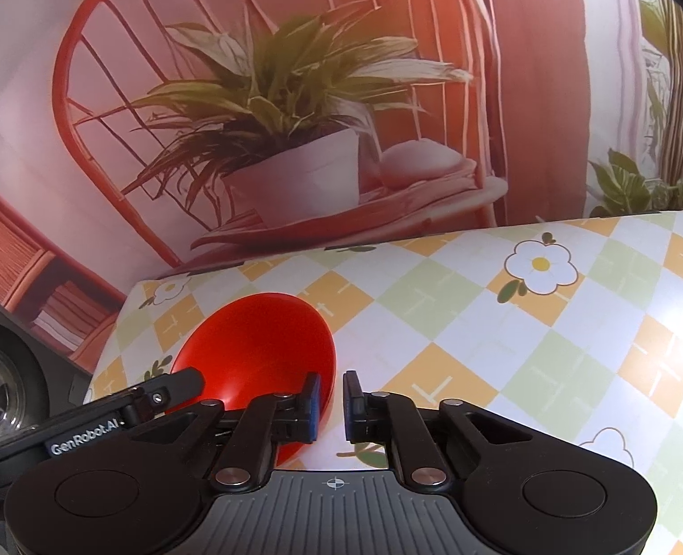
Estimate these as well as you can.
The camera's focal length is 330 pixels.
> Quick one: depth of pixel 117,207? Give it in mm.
Depth: 315 mm.
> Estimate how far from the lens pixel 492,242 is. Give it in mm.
251 mm.
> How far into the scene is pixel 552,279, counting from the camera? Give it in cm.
That's 20.7 cm.
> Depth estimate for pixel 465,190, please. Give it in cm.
Depth: 34.9 cm.
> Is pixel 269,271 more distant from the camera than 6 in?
yes
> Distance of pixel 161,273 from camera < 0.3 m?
no
